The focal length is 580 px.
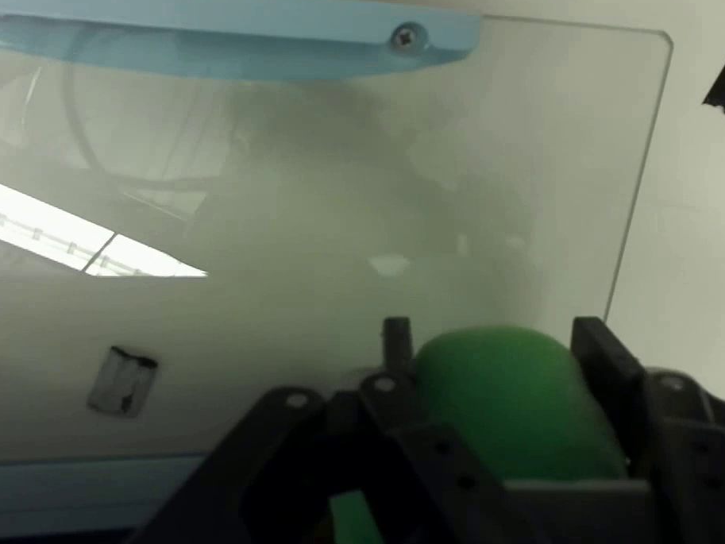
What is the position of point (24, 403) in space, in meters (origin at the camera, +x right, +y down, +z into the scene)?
(-0.125, 0.049, 0.219)

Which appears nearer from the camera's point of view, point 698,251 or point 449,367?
point 449,367

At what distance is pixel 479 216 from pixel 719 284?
0.116 m

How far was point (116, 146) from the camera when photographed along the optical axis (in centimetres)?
19.0

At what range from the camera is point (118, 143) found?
0.190 metres

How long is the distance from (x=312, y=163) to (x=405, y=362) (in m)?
0.091

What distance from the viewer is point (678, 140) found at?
219mm

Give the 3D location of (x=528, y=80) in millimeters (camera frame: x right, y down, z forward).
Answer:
(58, -67, 202)

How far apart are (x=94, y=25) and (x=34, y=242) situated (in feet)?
0.302

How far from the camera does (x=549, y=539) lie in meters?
0.083

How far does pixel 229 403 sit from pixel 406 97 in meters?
0.134

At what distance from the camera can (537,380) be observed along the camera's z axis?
14.6cm

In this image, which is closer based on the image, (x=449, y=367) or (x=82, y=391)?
(x=449, y=367)

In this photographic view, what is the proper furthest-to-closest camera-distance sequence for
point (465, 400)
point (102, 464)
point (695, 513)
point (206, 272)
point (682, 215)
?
1. point (682, 215)
2. point (206, 272)
3. point (102, 464)
4. point (465, 400)
5. point (695, 513)

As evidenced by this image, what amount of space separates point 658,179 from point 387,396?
0.535ft

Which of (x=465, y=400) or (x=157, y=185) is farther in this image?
(x=157, y=185)

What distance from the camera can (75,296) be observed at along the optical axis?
20.6 cm

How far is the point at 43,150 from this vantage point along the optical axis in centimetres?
18.7

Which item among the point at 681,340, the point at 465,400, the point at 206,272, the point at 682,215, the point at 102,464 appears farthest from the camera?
the point at 681,340

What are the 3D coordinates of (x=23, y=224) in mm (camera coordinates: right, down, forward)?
(-111, -16, 195)

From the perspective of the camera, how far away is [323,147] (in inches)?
7.87

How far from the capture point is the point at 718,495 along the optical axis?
0.273ft

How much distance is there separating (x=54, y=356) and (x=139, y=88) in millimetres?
101
